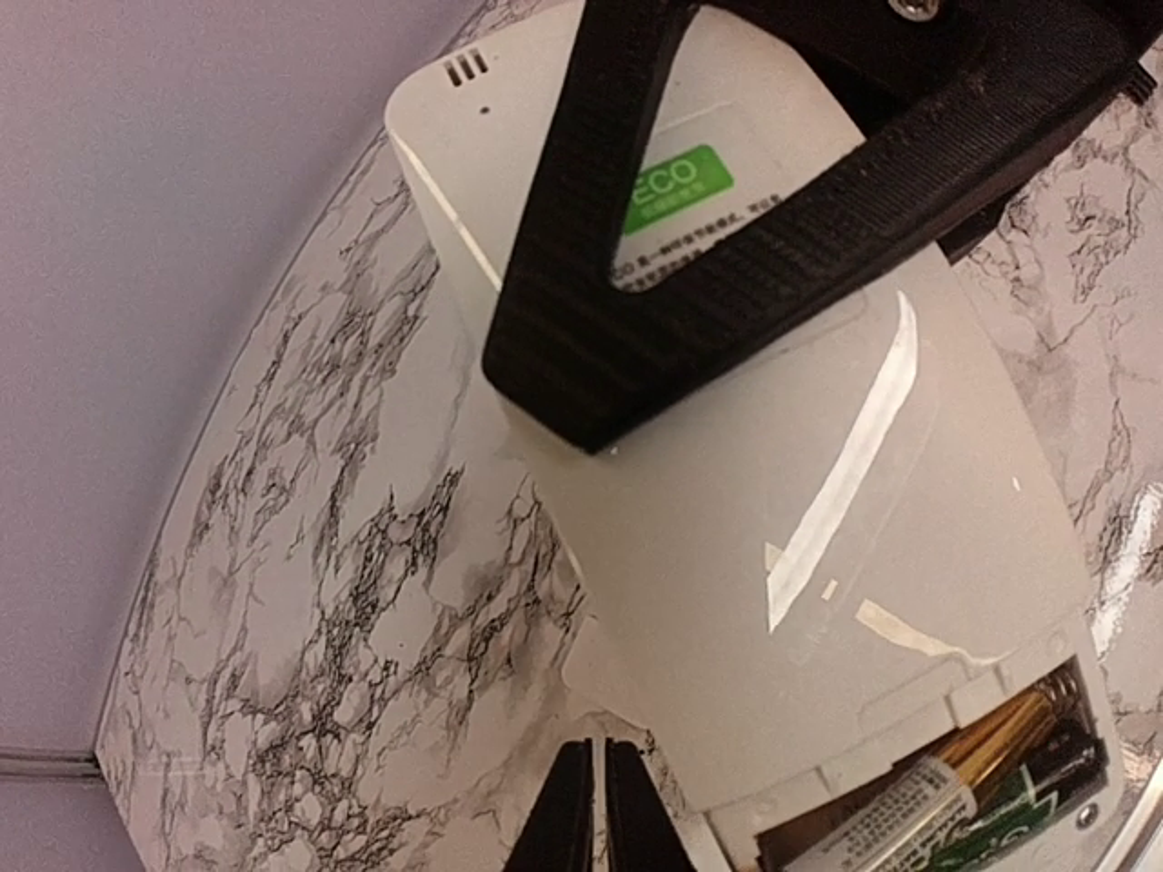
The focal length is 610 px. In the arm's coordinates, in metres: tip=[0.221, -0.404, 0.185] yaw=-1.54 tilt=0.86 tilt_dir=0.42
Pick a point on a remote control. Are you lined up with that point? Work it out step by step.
Remote control: pixel (727, 527)
Where the gripper would land, going straight down: (769, 700)
Offset right in the picture ~ 0.031 m, after correcting for the viewing angle (in raw pixels, the point is left of the landing spot)
Offset up in the picture ~ 0.031 m
Picture right, in the arm's axes = (cos(yaw), sin(yaw)) = (cos(-1.54), sin(-1.54)) = (0.031, -1.000)
Picture up, in the arm's axes = (-sin(yaw), cos(yaw)) = (1.000, 0.031)
Move = offset right * picture right + offset up * picture up = 0.031 * (0.031, -1.000) + 0.031 * (1.000, 0.031) = (0.032, -0.030) m
Target = tip + move = (0.221, -0.404) + (0.032, -0.030) = (0.253, -0.434) m
Distance to move = sqrt(0.032**2 + (-0.030)**2) = 0.044 m
Lined up (within 0.02 m)? 0.044 >= 0.02, so no
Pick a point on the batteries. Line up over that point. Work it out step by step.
Batteries: pixel (991, 765)
Where the gripper would land, going straight down: (769, 700)
Offset right in the picture ~ 0.058 m
Offset up in the picture ~ 0.001 m
Picture right, in the arm's axes = (cos(yaw), sin(yaw)) = (cos(-1.54), sin(-1.54)) = (0.031, -1.000)
Picture up, in the arm's axes = (-sin(yaw), cos(yaw)) = (1.000, 0.031)
Move = offset right * picture right + offset up * picture up = 0.058 * (0.031, -1.000) + 0.001 * (1.000, 0.031) = (0.003, -0.058) m
Target = tip + move = (0.221, -0.404) + (0.003, -0.058) = (0.224, -0.462) m
Distance to move = sqrt(0.003**2 + (-0.058)**2) = 0.058 m
Already lined up (within 0.02 m)? 0.058 >= 0.02, so no
